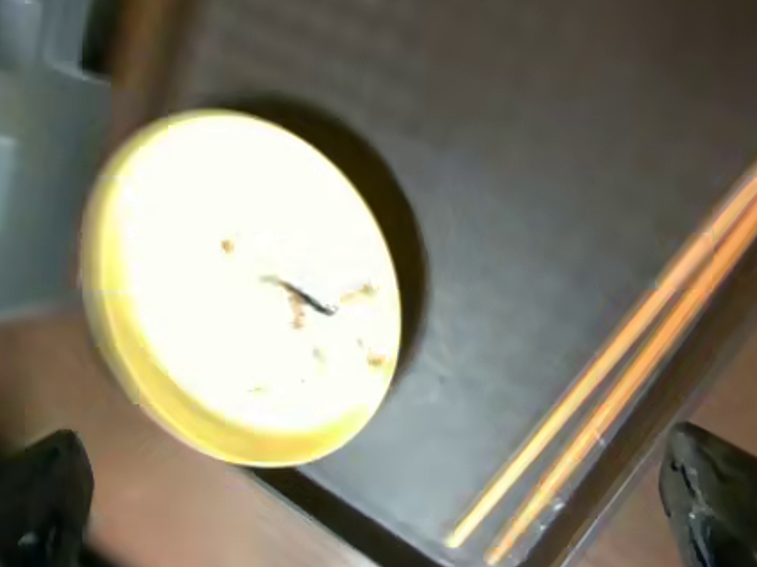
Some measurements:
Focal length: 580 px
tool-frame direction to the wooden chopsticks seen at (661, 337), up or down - down
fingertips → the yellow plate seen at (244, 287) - 23.1 centimetres
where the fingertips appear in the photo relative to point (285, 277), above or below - below
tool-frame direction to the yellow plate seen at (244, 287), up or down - down
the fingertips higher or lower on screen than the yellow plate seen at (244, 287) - lower
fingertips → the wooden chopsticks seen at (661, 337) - 19.4 centimetres
